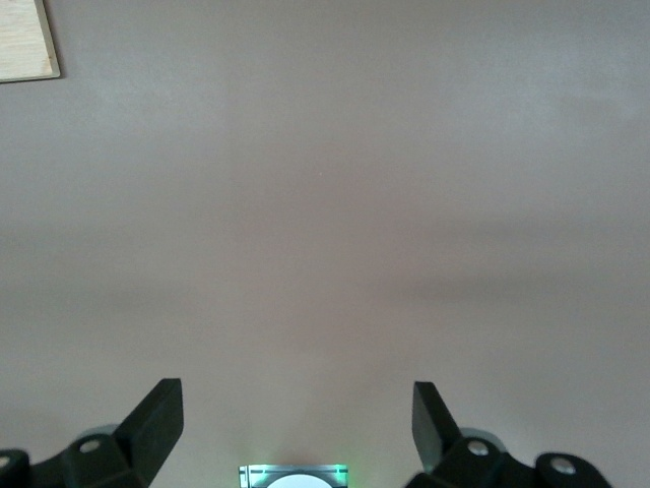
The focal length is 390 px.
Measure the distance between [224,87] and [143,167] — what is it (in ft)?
0.535

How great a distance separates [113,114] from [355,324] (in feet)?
1.545

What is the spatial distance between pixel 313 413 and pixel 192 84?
552mm

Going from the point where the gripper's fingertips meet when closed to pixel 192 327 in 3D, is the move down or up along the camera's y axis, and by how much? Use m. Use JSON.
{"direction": "down", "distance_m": 0.072}

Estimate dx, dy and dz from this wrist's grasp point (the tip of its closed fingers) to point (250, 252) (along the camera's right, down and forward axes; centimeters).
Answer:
(-10.6, -4.9, 43.4)

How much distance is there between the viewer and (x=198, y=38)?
517mm

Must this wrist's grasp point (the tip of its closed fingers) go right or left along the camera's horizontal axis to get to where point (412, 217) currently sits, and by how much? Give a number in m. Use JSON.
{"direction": "right", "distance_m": 0.138}

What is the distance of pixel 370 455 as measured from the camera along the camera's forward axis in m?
0.704

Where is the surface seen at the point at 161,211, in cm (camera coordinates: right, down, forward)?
(-24.5, -5.0, 57.9)

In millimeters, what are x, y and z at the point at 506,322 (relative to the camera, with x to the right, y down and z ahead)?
(291, 125, 636)

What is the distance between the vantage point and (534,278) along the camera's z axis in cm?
61.6

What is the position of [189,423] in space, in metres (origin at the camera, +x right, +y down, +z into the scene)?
(-0.240, 0.309, 0.679)

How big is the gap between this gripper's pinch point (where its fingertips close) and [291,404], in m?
0.552

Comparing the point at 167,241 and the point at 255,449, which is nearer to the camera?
the point at 167,241

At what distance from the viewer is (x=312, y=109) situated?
54.4 cm

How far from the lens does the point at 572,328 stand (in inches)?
25.24

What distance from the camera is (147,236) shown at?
23.18 inches

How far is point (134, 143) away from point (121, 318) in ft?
0.906

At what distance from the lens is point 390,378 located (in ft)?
2.167

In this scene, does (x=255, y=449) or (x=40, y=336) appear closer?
(x=40, y=336)

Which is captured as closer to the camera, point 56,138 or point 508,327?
point 56,138

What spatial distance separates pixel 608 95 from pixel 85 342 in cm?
87.3

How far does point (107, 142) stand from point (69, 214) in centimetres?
12.4

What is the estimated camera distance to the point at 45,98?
53.4 cm

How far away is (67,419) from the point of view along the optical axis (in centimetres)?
67.3
